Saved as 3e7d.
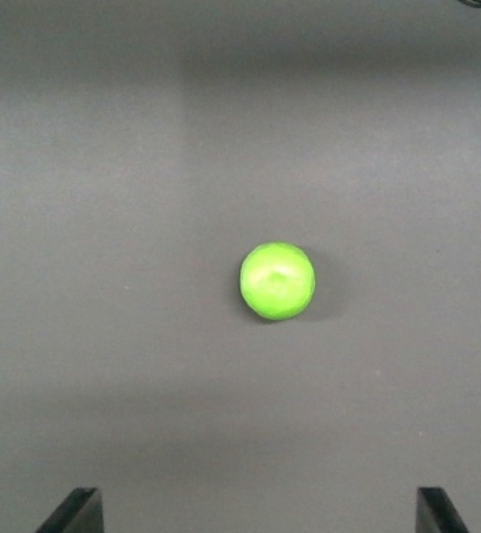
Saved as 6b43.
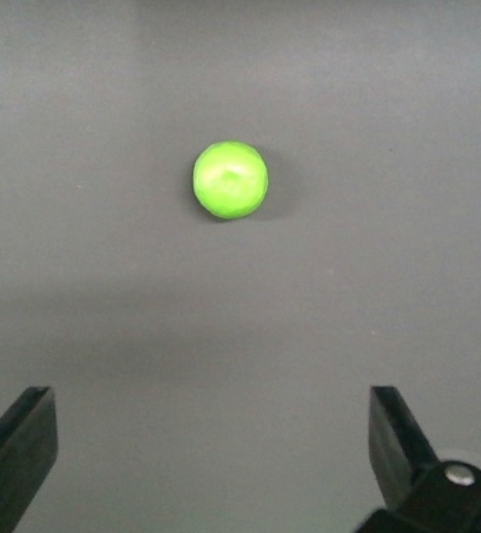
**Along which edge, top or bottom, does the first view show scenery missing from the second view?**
top

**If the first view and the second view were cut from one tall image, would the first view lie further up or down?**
up

